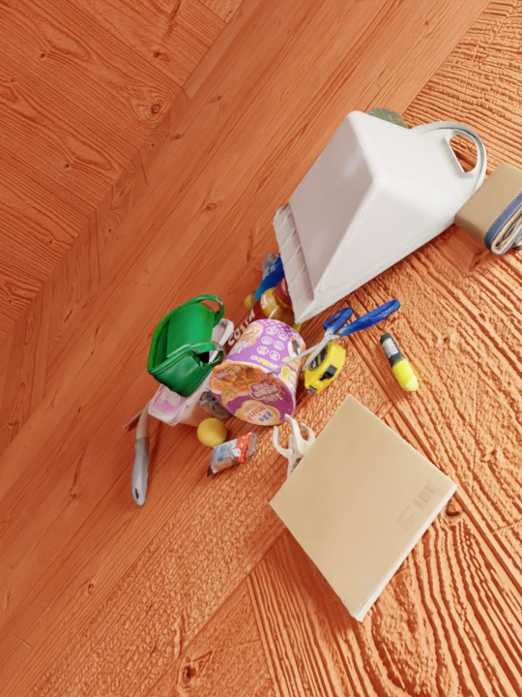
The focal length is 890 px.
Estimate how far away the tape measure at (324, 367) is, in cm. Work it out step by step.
Opposite edges: (344, 348), (305, 390)
Real size parallel to the image plane ~ 6.9 cm
Apparent size = sqrt((344 - 305)**2 + (390 - 348)**2) = 57 px
Distance from the camera = focal length * real size / apparent size = 890 * 6.9 / 57 = 107.7 cm
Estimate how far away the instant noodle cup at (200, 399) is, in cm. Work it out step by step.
Opposite edges: (232, 322), (149, 415)
Real size parallel to the image plane ~ 18.6 cm
Apparent size = sqrt((232 - 149)**2 + (415 - 322)**2) = 125 px
Distance from the camera = focal length * real size / apparent size = 890 * 18.6 / 125 = 132.4 cm
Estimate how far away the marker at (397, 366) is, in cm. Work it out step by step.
Opposite edges: (384, 333), (413, 391)
Real size parallel to the image plane ~ 7.0 cm
Apparent size = sqrt((413 - 384)**2 + (391 - 333)**2) = 65 px
Distance from the camera = focal length * real size / apparent size = 890 * 7.0 / 65 = 95.8 cm
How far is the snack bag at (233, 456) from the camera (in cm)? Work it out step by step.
Opposite edges: (209, 462), (257, 443)
Real size parallel to the image plane ~ 6.6 cm
Apparent size = sqrt((257 - 209)**2 + (462 - 443)**2) = 52 px
Distance from the camera = focal length * real size / apparent size = 890 * 6.6 / 52 = 113.0 cm
